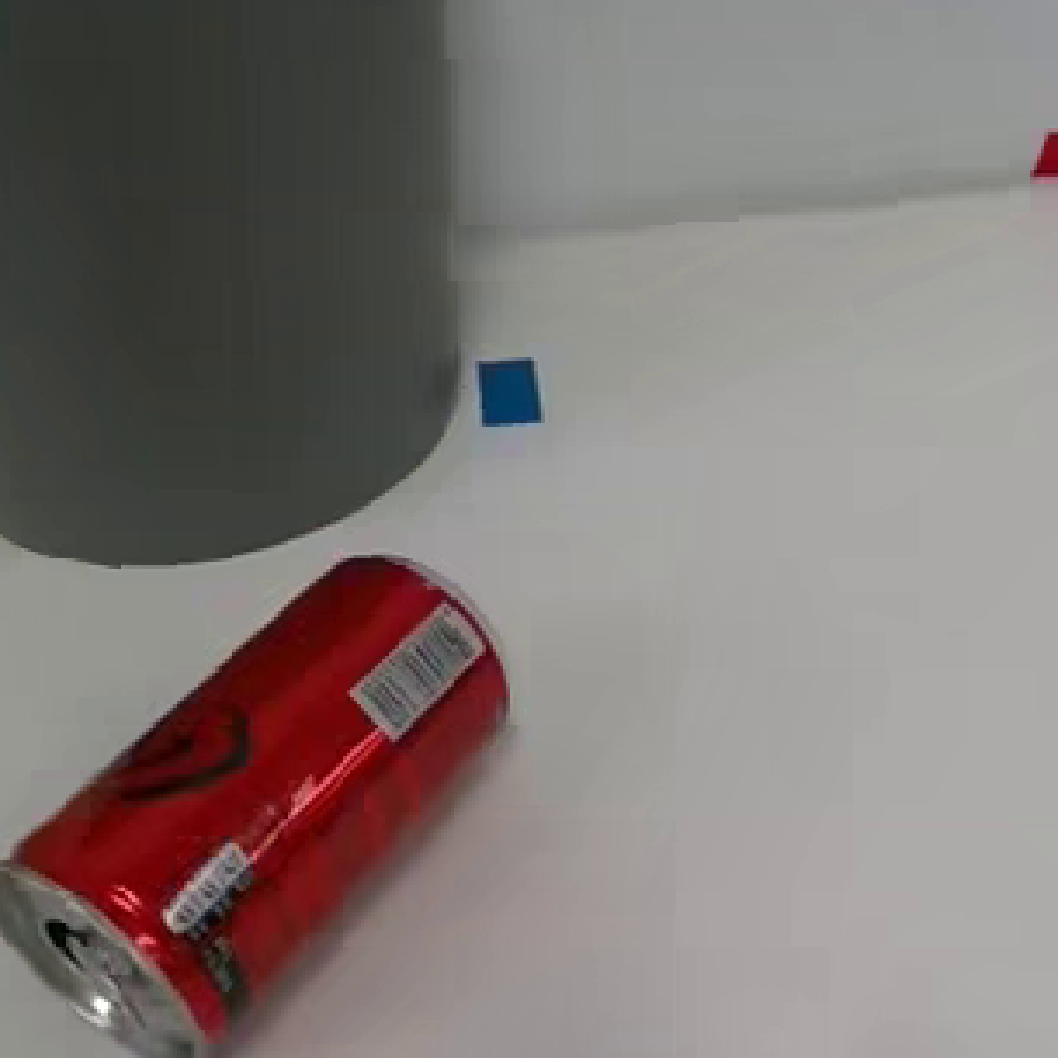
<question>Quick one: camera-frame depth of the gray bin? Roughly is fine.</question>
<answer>278 millimetres</answer>
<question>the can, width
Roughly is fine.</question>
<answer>49 millimetres</answer>
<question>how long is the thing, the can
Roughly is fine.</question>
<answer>111 millimetres</answer>
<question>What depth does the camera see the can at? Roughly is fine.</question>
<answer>248 millimetres</answer>
